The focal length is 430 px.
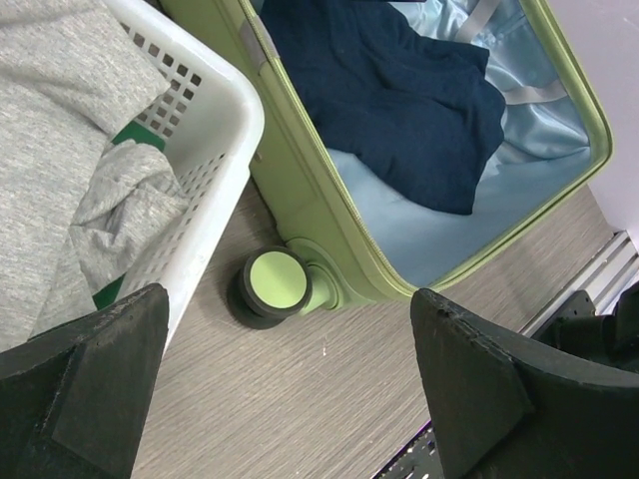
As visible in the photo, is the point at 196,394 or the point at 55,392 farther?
the point at 196,394

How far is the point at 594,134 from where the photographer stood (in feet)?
1.723

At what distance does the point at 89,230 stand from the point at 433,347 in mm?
202

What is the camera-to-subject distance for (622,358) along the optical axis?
1.547 ft

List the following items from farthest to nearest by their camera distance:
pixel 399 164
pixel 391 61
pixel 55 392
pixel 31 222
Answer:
pixel 391 61
pixel 399 164
pixel 31 222
pixel 55 392

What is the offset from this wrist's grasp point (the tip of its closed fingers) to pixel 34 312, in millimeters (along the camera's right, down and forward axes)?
(-129, 17, 53)

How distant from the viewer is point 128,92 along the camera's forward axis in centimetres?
25.8

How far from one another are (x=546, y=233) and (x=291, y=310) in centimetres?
46.5

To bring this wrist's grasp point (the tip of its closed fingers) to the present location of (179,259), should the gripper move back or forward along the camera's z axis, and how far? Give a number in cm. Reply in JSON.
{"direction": "forward", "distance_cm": 8.1}

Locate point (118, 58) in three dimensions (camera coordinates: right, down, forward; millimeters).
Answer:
(-121, -109, 252)

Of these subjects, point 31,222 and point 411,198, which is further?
point 411,198

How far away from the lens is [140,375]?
118 millimetres

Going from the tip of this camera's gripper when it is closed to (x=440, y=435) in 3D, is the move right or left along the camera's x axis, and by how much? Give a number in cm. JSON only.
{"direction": "right", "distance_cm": 4.4}

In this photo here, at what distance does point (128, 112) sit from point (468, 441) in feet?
0.839

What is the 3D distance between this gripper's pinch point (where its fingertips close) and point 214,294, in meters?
0.208

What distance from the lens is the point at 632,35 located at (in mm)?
643

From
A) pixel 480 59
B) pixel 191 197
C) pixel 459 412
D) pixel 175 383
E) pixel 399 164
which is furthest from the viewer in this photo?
pixel 480 59

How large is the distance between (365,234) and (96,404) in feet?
0.673

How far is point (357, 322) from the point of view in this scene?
1.342 ft

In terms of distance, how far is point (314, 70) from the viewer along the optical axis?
427 millimetres

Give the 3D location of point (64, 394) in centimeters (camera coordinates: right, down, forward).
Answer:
(-4.8, 2.9, 7.8)

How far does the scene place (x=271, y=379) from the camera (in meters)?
0.349

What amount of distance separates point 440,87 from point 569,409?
0.483 metres

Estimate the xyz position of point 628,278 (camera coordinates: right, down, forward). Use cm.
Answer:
(49.3, 6.3, 71.1)

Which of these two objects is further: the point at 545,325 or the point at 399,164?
the point at 545,325

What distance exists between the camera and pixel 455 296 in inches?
19.29

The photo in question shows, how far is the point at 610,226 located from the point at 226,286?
2.323 ft
